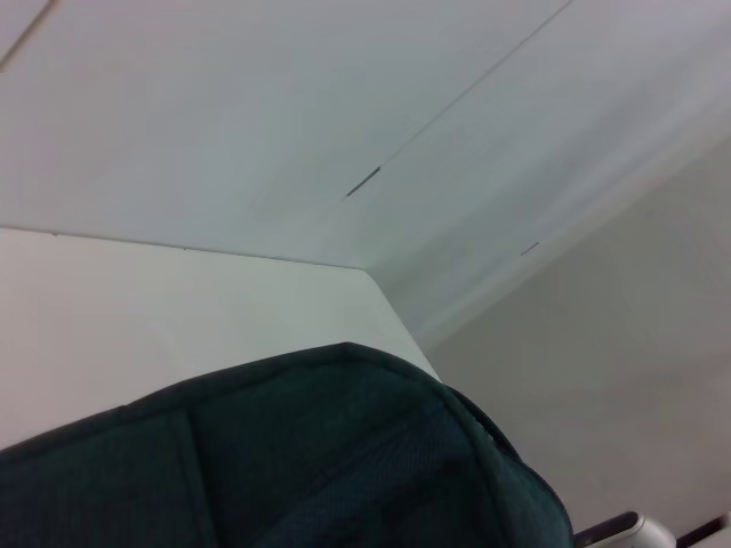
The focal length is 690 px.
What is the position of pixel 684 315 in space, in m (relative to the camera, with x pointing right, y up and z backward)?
(0.714, -0.084, -1.537)

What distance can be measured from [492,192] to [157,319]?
1.720ft

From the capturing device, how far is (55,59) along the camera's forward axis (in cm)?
34.8

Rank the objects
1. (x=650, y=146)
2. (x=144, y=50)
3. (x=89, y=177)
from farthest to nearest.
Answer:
1. (x=650, y=146)
2. (x=89, y=177)
3. (x=144, y=50)

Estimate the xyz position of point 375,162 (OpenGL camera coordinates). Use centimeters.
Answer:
(1.5, 10.6, -63.9)

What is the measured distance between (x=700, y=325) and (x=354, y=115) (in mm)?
1253

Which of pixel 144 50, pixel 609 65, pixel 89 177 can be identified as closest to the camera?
pixel 144 50

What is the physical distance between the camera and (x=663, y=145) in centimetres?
117.6

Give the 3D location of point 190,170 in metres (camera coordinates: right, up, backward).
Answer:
(-0.119, 0.076, -0.493)

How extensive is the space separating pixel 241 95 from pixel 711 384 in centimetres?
141.9

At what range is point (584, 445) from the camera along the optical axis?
1652 mm

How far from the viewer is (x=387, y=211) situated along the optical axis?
30.07 inches

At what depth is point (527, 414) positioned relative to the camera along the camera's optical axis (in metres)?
1.69

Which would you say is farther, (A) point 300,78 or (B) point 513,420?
(B) point 513,420

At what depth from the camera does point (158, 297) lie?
524 mm

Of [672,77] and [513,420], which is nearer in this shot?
[672,77]

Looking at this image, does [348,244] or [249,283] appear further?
[348,244]

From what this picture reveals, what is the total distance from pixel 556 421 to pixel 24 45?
1.55 meters

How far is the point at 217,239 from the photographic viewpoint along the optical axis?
60.9 centimetres

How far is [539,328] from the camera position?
1.66m

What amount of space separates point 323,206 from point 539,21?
247 millimetres

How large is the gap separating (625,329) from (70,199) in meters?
1.39

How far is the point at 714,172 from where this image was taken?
4.895 feet
